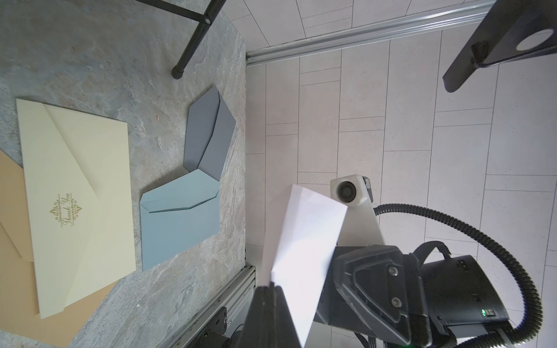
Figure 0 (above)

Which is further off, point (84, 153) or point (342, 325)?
point (84, 153)
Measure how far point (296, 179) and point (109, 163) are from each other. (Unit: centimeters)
51.7
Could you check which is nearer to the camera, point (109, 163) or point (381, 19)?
point (109, 163)
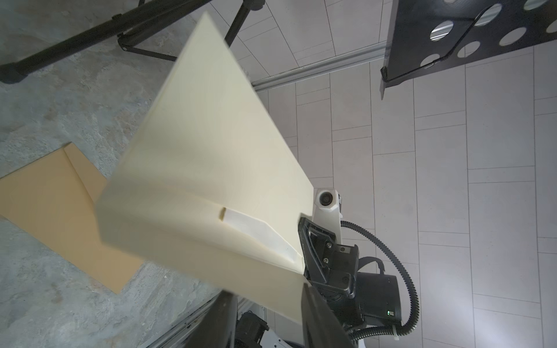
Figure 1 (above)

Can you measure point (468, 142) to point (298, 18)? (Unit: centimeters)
58.3
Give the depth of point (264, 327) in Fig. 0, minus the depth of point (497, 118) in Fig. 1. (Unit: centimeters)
-46.6
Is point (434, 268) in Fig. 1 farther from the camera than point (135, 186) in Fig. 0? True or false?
True.
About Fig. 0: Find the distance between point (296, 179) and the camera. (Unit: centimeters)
68.3
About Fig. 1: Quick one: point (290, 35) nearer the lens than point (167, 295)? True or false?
False.
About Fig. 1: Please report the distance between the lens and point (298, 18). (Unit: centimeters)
52.7
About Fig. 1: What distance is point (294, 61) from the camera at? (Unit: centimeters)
69.3
